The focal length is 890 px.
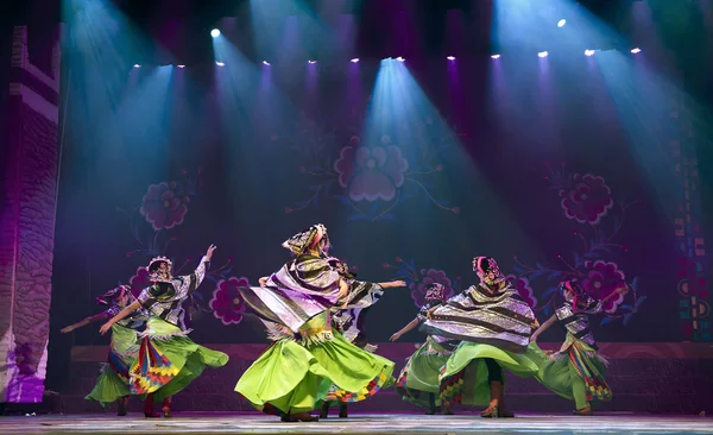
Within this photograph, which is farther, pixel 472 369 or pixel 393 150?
pixel 393 150

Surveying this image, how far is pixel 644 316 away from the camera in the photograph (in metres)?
10.2

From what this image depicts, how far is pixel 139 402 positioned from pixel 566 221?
18.4 ft

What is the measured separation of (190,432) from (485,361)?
12.3 feet

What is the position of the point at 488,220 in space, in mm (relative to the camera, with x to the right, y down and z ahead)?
(1576, 35, 10594)

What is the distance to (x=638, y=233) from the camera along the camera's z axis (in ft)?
34.0

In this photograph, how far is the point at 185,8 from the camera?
9.16 m

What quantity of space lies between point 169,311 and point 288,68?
3.66m

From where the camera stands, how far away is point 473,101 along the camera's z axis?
1078 cm

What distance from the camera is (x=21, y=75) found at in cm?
1050

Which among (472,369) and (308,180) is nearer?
(472,369)

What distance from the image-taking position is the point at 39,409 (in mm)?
10258

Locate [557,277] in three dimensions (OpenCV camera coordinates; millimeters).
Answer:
(2351, 700, 10391)

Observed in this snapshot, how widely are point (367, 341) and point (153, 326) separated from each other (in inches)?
96.0

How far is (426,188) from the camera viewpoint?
1073 cm

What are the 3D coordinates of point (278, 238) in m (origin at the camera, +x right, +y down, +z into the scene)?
(-0.94, 0.25, 10.77)

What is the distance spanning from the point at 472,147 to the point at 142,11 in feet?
13.5

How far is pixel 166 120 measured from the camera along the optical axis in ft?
36.6

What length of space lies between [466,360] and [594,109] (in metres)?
4.10

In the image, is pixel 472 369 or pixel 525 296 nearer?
pixel 472 369

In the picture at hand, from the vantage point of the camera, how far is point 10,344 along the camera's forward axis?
33.6ft
